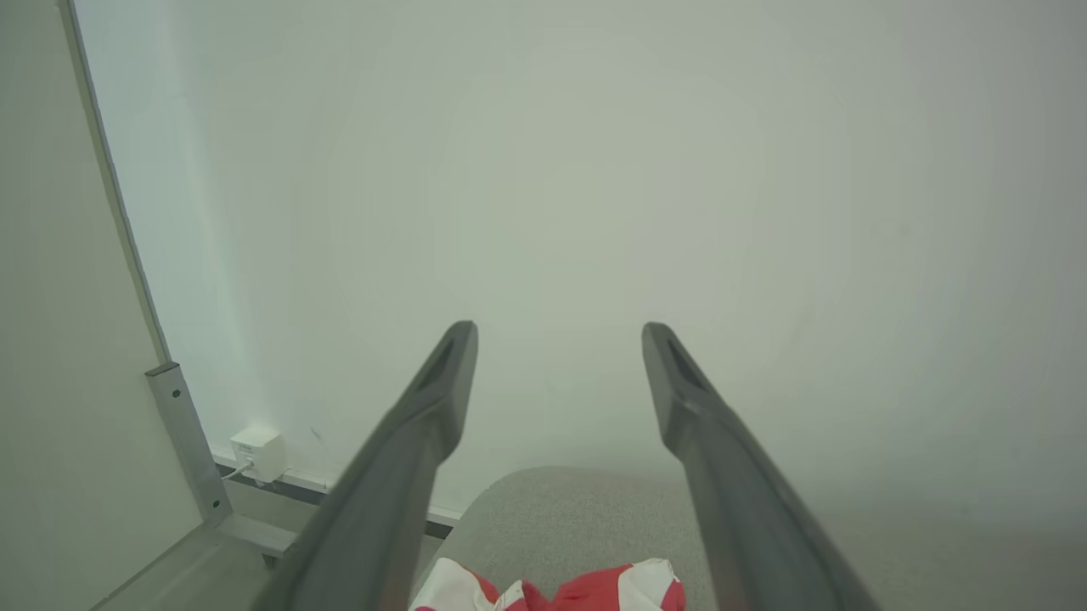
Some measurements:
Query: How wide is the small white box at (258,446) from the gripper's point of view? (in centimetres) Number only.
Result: 9.8
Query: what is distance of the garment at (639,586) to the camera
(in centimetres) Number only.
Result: 27.8
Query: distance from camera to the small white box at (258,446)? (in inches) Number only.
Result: 30.5
